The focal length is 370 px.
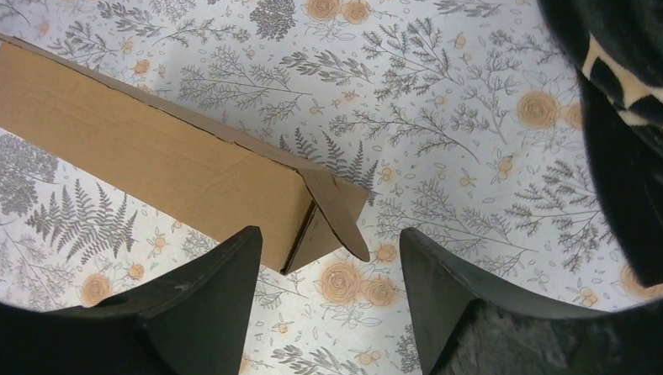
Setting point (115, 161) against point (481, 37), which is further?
point (481, 37)

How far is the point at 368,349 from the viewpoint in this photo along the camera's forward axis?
36.1 centimetres

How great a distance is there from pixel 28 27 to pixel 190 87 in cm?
27.4

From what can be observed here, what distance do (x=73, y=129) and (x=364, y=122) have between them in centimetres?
26.0

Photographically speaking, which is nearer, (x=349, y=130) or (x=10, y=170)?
(x=349, y=130)

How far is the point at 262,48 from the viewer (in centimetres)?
42.8

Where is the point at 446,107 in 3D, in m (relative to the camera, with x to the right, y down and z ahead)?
(0.120, -0.084, 0.380)

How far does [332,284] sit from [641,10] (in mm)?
355

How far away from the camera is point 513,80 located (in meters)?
0.372

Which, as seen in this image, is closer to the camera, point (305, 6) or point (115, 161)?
point (115, 161)

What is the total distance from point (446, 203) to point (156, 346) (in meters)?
0.338

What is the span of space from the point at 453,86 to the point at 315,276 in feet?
0.809

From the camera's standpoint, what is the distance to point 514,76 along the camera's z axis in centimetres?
37.2

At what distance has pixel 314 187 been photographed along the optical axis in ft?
0.687

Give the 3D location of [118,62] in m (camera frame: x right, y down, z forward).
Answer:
(-0.273, -0.160, 0.462)

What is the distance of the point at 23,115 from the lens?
0.246 m

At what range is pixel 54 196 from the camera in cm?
45.2

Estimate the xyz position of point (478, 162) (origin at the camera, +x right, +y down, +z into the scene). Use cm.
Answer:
(14.8, -2.5, 36.7)

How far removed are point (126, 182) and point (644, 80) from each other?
40.1 cm

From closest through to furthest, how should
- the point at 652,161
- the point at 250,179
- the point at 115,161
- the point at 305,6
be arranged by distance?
the point at 250,179 → the point at 115,161 → the point at 652,161 → the point at 305,6

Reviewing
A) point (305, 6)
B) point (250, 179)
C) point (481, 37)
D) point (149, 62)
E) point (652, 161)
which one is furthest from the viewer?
point (149, 62)

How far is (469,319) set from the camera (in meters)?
0.075

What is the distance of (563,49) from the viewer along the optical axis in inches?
14.10
